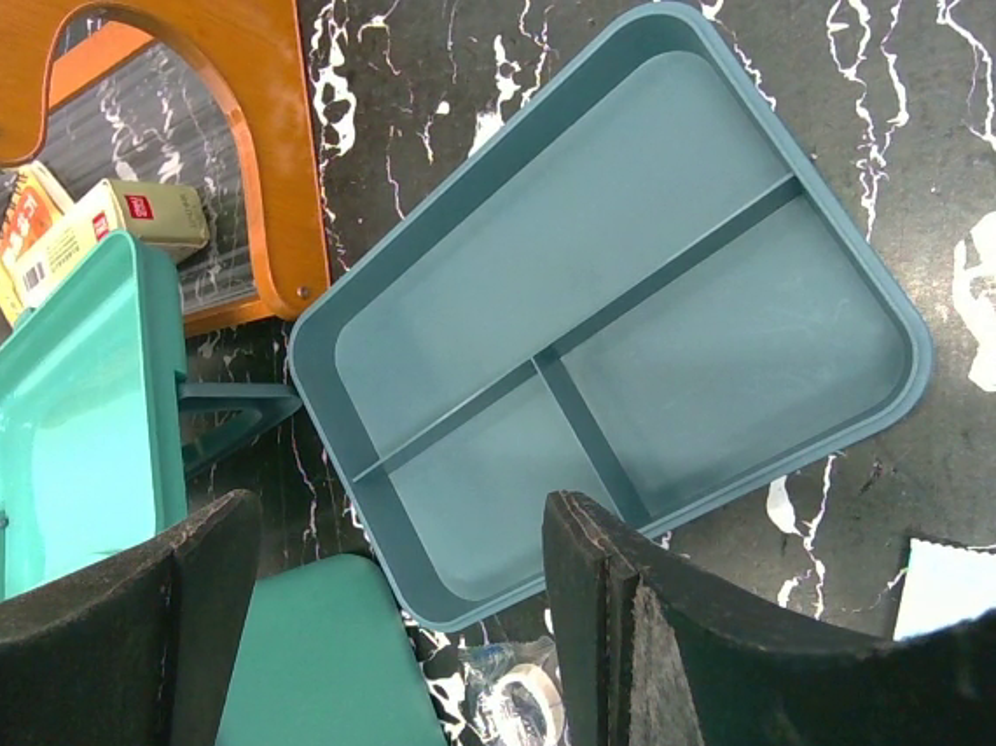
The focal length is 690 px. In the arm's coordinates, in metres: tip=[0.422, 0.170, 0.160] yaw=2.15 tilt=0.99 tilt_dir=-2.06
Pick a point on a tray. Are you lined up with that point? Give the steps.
Tray: pixel (636, 313)
Going straight down, the gripper lands at: (622, 451)
Gap right in the picture ≈ 0.005 m
Gap up in the picture ≈ 0.052 m
Picture right, in the arm's axes = (cos(yaw), sin(yaw)) = (cos(2.15), sin(2.15)) = (-0.547, 0.837)
Picture up, in the arm's axes = (-sin(yaw), cos(yaw)) = (-0.837, -0.547)
Move = gap right × picture right + gap up × picture up = 0.005 × (-0.547, 0.837) + 0.052 × (-0.837, -0.547) = (-0.046, -0.024) m
Goal = tip + move = (0.422, 0.170) + (-0.046, -0.024) = (0.376, 0.146) m
Length of the move = √((-0.046)² + (-0.024)²) = 0.052 m
Lined up (within 0.02 m)? 0.052 ≥ 0.02, so no
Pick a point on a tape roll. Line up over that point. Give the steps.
Tape roll: pixel (528, 676)
Going straight down, the gripper lands at: (622, 451)
Gap right in the picture ≈ -0.037 m
Gap up in the picture ≈ -0.097 m
Picture right, in the arm's axes = (cos(yaw), sin(yaw)) = (cos(2.15), sin(2.15)) = (-0.547, 0.837)
Picture up, in the arm's axes = (-sin(yaw), cos(yaw)) = (-0.837, -0.547)
Move = gap right × picture right + gap up × picture up = -0.037 × (-0.547, 0.837) + (-0.097) × (-0.837, -0.547) = (0.101, 0.022) m
Goal = tip + move = (0.422, 0.170) + (0.101, 0.022) = (0.523, 0.192) m
Length of the move = √(0.101² + 0.022²) = 0.103 m
Lined up to begin with (within 0.02 m)? 0.103 ≥ 0.02, so no
